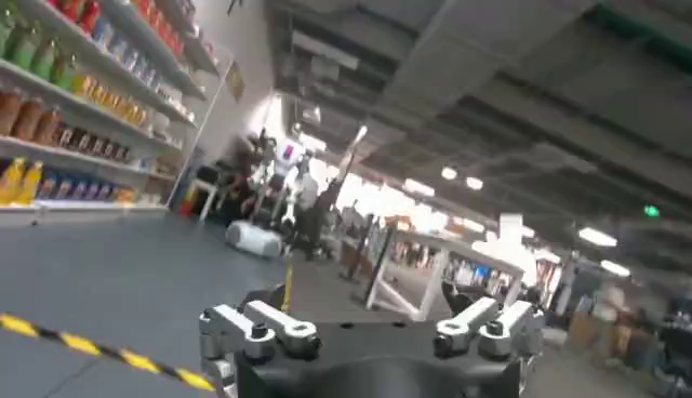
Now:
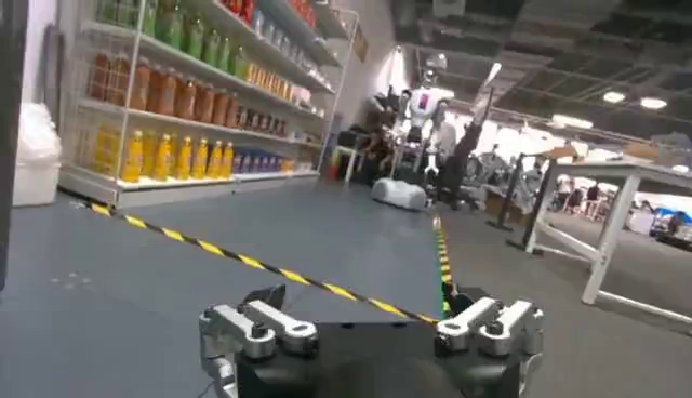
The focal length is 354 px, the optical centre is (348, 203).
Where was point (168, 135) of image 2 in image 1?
out of view
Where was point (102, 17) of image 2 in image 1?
out of view
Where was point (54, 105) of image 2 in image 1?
out of view
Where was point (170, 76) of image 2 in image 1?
out of view
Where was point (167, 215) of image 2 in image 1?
out of view
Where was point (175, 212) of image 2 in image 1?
out of view
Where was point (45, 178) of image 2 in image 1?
out of view
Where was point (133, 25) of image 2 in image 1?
out of view
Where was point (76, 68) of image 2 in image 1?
out of view
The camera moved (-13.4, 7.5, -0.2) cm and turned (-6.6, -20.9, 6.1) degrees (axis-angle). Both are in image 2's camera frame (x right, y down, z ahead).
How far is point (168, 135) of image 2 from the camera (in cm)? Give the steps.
Match in image 1: out of view, so can't triangulate
Depth by eye ≈ 169.8 cm
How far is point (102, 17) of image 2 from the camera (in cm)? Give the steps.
Match in image 1: out of view, so can't triangulate
Depth by eye ≈ 134.6 cm
